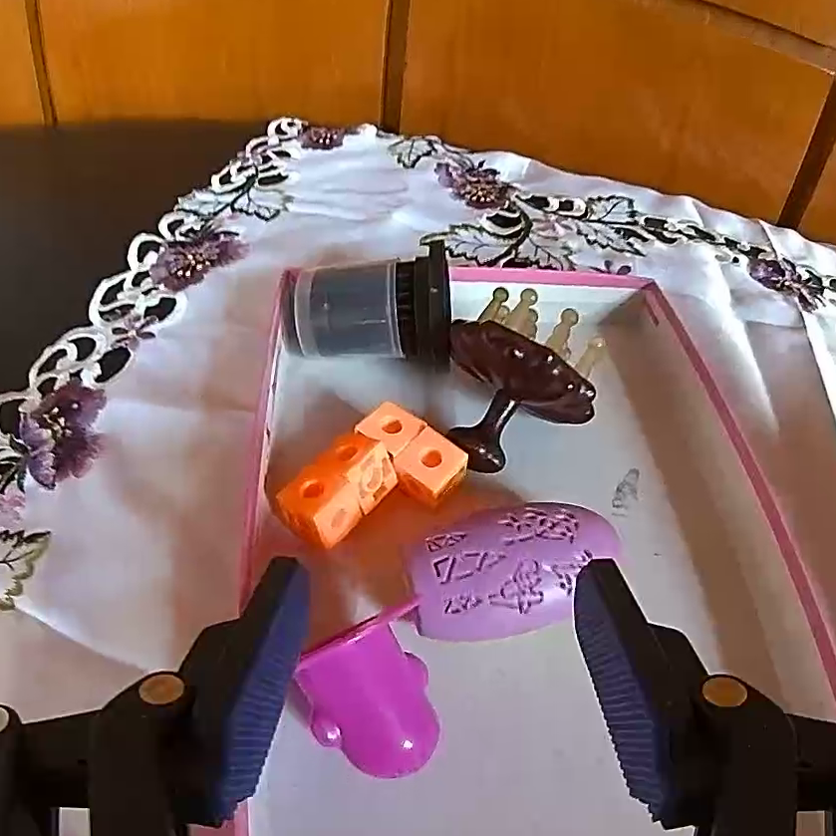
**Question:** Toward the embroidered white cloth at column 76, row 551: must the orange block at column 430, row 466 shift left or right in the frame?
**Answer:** Left

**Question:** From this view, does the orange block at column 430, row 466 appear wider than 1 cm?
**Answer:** Yes

